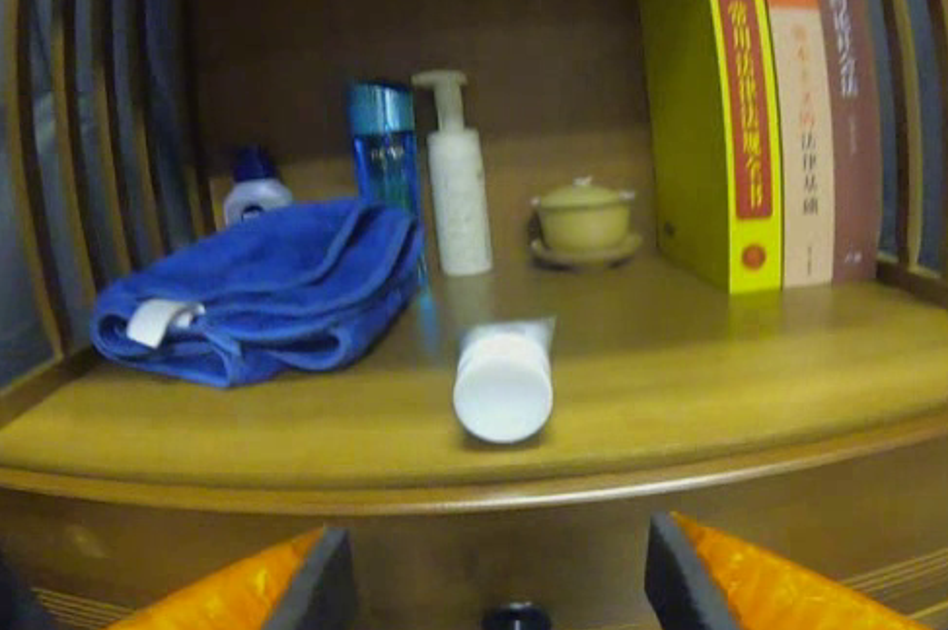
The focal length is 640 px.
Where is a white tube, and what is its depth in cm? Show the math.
Location: (505, 380)
Edges: (453, 384), (551, 382)
Apparent size = sqrt((551 - 453)^2 + (384 - 382)^2) = 98 px
Real size: about 3.7 cm
Depth = focal length * real size / apparent size = 640 * 3.7 / 98 = 24.2 cm
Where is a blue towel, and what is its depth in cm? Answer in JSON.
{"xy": [265, 292], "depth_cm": 33.4}
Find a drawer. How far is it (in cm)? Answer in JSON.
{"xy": [520, 574], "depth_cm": 23.3}
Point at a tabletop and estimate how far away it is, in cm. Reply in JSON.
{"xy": [791, 372], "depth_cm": 28.2}
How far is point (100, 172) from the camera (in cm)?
39.1
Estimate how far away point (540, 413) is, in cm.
23.9
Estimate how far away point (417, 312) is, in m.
0.431
